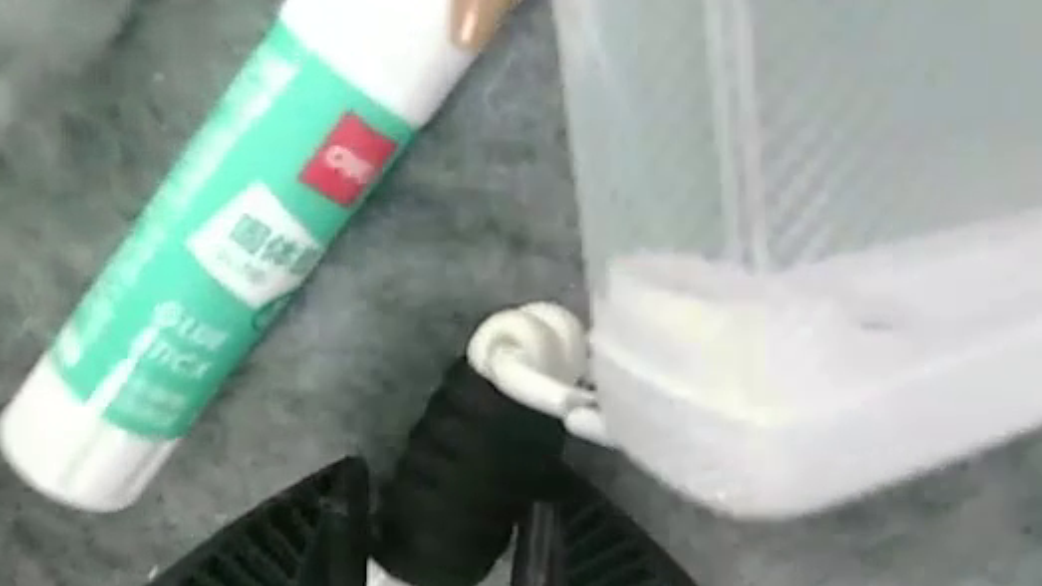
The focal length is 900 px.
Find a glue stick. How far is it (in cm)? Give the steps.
Pixel: (355, 64)
Edge pixels: (190, 141), (330, 240)
Size in pixels = √((330 − 190)² + (240 − 141)²) = 171 px
True size ≈ 2.4 cm
Distance = focal length × true size / size in pixels = 900 × 2.4 / 171 = 12.6 cm
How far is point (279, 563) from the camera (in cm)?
10.8
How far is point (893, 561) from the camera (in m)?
0.13
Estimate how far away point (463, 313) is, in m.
0.14
